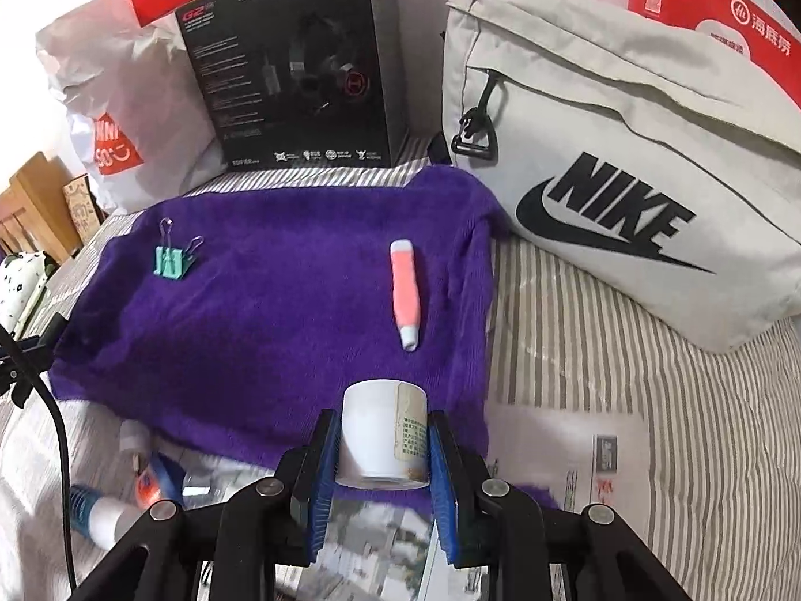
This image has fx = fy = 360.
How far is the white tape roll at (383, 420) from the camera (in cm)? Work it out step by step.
Actual span ≈ 2.6 cm
Edges: (342, 435), (426, 435)
Apparent span = 426 − 342 = 84 px
Distance = focal length × actual span / apparent span = 360 × 2.6 / 84 = 11.1 cm
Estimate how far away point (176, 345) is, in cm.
23.7
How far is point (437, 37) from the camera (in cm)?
27.6
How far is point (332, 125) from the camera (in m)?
0.317
